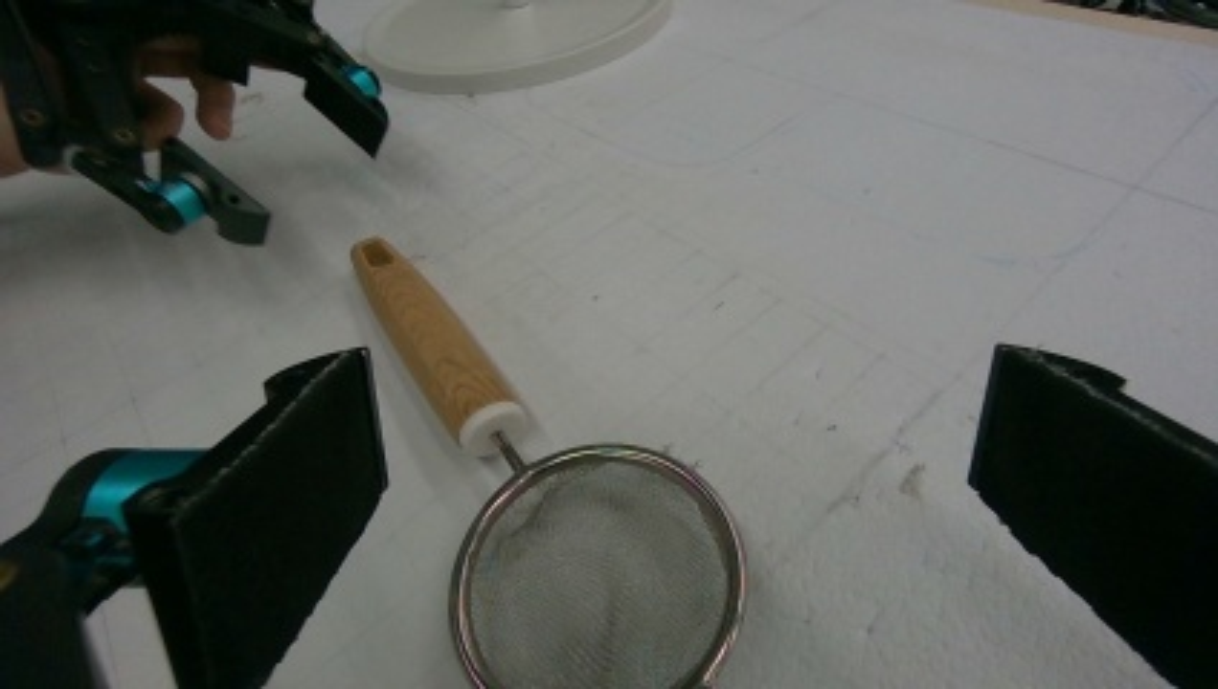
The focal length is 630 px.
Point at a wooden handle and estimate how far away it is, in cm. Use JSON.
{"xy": [466, 391], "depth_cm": 17.9}
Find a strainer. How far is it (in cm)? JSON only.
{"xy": [598, 604], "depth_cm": 14.9}
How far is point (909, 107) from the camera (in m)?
0.28
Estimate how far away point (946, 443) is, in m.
0.17
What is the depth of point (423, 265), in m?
0.25
